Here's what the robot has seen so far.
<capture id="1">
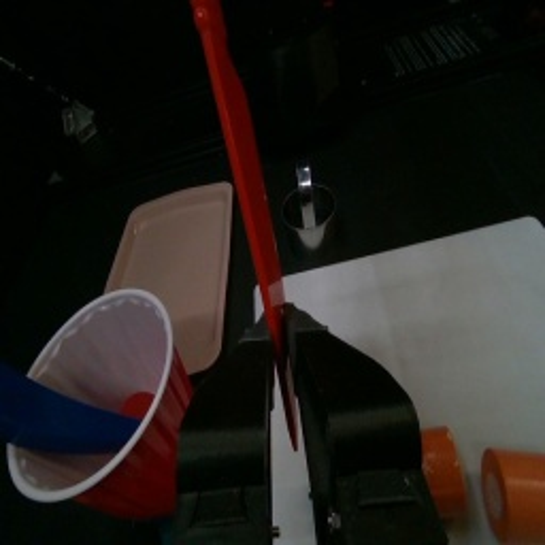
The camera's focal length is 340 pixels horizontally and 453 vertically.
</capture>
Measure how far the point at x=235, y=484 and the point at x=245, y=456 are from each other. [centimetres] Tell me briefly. Roughly 0.5 cm in a straight line.
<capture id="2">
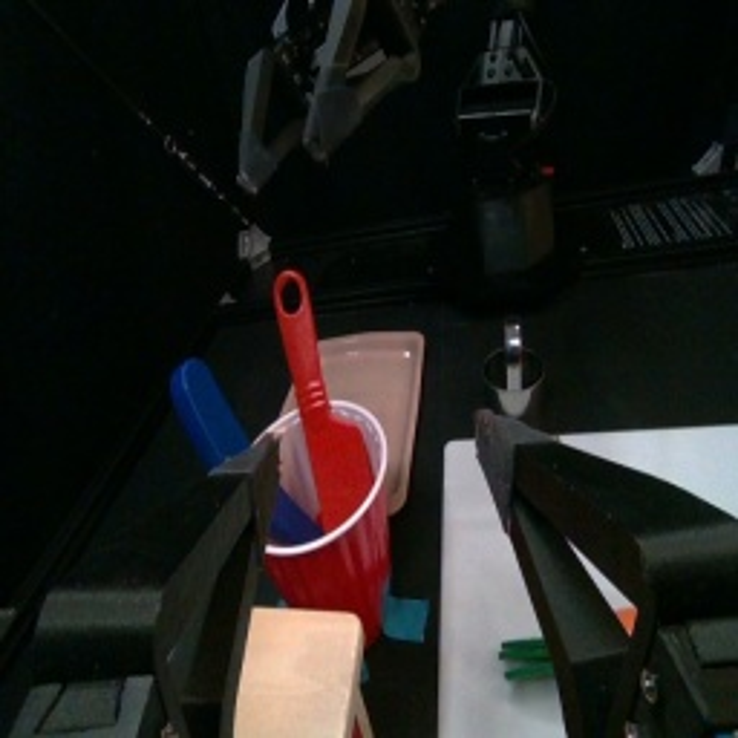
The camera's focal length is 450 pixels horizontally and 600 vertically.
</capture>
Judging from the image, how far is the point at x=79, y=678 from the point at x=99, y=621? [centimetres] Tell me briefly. Roughly 0.7 cm.
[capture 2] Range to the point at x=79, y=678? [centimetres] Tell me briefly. Around 6.8 cm.
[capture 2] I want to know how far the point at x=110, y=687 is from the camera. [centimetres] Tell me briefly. Maybe 6.8 cm.
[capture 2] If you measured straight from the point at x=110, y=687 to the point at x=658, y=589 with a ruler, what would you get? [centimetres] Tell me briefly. Roughly 8.6 cm in a straight line.
